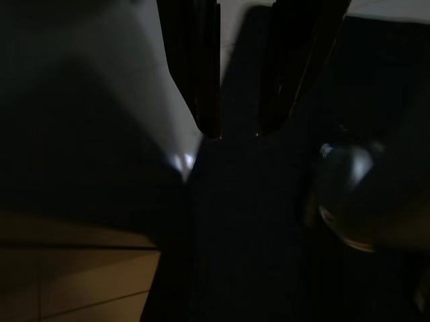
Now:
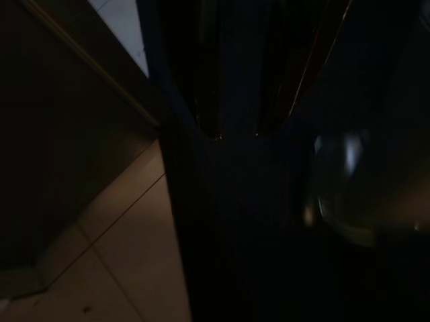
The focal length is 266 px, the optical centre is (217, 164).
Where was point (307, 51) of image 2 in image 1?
on the gripper
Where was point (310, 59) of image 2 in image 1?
on the gripper
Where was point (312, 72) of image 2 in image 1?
on the gripper
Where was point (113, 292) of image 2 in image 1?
out of view
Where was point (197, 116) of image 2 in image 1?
on the gripper
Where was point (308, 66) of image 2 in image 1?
on the gripper
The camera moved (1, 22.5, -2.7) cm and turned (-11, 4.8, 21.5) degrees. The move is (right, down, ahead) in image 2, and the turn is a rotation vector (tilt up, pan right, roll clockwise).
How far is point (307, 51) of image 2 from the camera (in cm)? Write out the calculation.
In image 1: it moves with the camera, so can't triangulate
Estimated depth: about 6.5 cm
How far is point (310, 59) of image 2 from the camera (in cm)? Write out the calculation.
In image 1: it moves with the camera, so can't triangulate
Estimated depth: about 6.7 cm
